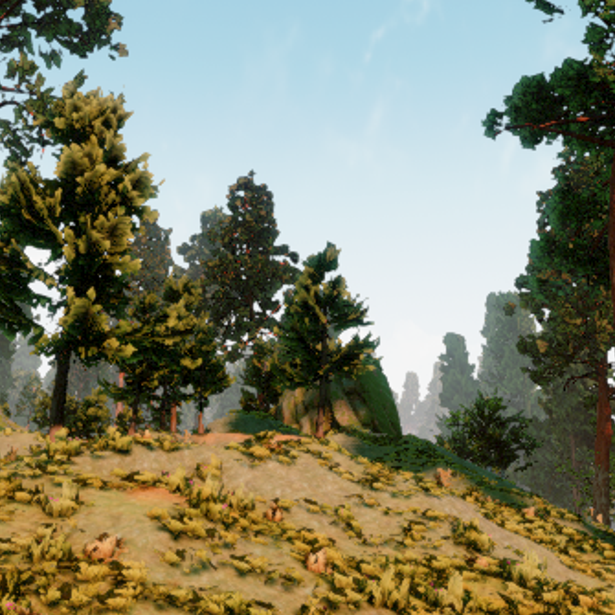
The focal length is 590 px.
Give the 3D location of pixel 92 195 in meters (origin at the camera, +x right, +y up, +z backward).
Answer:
(-5.69, 2.93, -14.67)

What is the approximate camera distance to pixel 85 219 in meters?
13.0

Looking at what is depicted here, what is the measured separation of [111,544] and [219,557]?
1.52 metres

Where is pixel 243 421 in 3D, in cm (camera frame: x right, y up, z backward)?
(-252, -419, -2134)

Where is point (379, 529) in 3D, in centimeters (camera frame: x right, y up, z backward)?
(127, -433, -1173)

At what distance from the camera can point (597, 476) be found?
59523 millimetres

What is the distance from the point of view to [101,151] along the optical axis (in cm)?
1509

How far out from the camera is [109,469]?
1042 cm

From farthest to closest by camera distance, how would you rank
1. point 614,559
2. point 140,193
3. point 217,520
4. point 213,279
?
1. point 213,279
2. point 614,559
3. point 140,193
4. point 217,520

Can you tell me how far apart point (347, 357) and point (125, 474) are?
26.2 ft

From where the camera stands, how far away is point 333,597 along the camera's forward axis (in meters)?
7.53

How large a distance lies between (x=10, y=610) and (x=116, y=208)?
10816 millimetres

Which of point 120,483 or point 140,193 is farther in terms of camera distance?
point 140,193

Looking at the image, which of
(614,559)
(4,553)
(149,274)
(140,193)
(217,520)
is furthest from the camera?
(149,274)

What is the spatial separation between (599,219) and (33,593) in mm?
19377

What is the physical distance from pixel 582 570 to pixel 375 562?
6.33 meters

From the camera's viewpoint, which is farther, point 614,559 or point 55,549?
point 614,559

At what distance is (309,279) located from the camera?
58.8ft

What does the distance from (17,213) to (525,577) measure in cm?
1364

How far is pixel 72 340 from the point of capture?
12821 millimetres

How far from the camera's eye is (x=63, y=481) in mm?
8944

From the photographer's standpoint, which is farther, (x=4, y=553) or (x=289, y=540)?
(x=289, y=540)

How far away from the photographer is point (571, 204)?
19872mm
